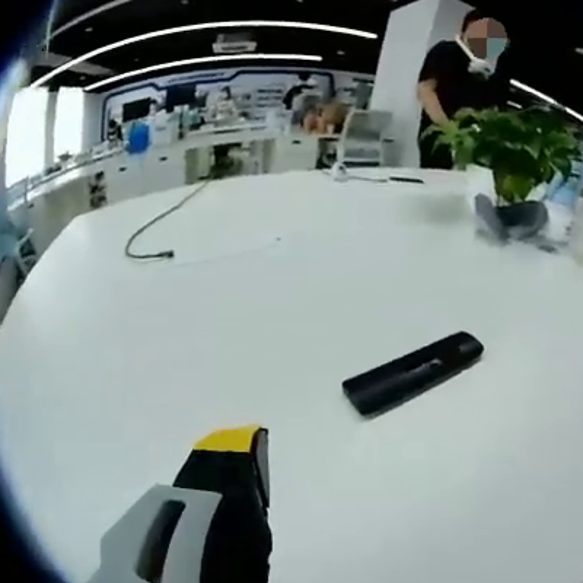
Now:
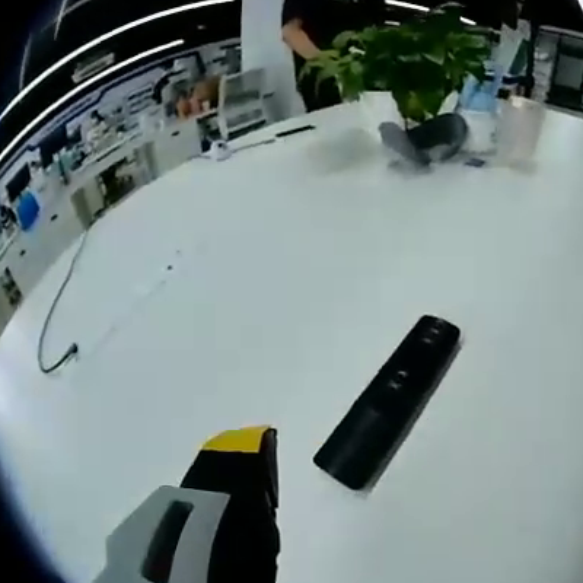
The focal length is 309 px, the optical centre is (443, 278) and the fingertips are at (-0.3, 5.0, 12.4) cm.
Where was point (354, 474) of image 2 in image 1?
[368, 405]
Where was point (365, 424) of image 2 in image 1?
[393, 377]
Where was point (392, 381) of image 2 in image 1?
[425, 364]
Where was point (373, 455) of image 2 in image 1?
[389, 397]
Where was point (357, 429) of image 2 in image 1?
[386, 377]
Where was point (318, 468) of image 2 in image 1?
[343, 391]
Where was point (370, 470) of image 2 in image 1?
[383, 404]
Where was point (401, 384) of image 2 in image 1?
[430, 367]
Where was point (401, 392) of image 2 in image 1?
[427, 368]
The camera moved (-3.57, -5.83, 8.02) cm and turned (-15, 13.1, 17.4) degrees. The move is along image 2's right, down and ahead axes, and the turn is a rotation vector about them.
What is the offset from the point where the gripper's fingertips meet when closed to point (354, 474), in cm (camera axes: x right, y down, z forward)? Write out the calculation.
Match in image 1: (368, 405)
Lens distortion: too large to triangulate
Depth by eye ≈ 15.8 cm
Right of the camera ≈ -5.5 cm
Down from the camera ≈ 12.1 cm
Offset = (right, down, depth) − fingertips = (-5.5, 12.1, 15.8) − (-0.3, 5.0, 12.4) = (-5.2, 7.1, 3.4) cm
Between the fingers? no
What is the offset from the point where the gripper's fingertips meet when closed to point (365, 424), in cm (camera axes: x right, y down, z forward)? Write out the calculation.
Match in image 1: (393, 377)
Lens distortion: too large to triangulate
Depth by eye ≈ 18.4 cm
Right of the camera ≈ -5.2 cm
Down from the camera ≈ 9.7 cm
Offset = (right, down, depth) − fingertips = (-5.2, 9.7, 18.4) − (-0.3, 5.0, 12.4) = (-4.9, 4.7, 6.0) cm
Between the fingers? no
